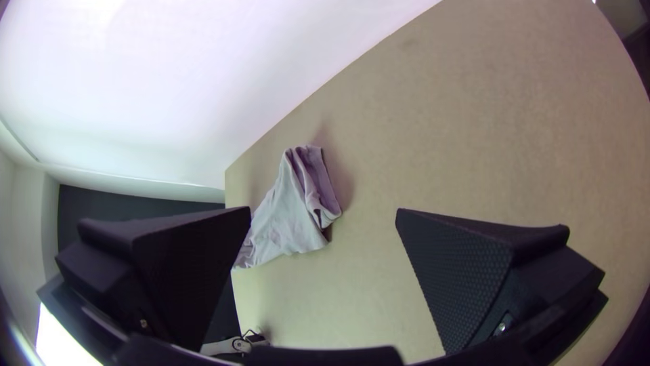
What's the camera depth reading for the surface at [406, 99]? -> 31.7 cm
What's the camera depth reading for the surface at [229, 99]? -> 52.0 cm
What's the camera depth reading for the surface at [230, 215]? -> 8.5 cm
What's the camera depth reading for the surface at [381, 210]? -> 32.9 cm
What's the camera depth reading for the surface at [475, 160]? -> 23.0 cm
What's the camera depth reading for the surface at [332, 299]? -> 37.5 cm
